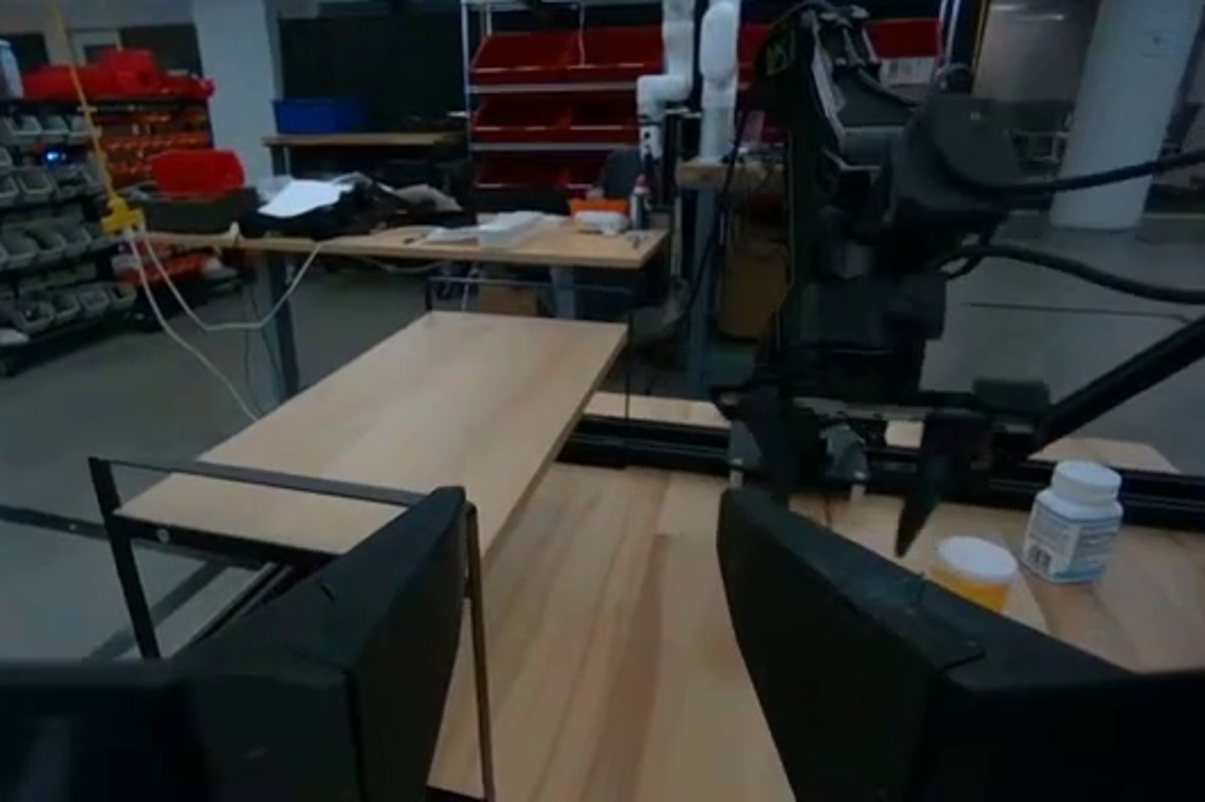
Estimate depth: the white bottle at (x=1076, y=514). 52.5 centimetres
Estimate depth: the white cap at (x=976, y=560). 46.3 centimetres
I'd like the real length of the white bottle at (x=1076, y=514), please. 8.9 centimetres
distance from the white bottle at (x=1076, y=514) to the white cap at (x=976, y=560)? 12.8 centimetres
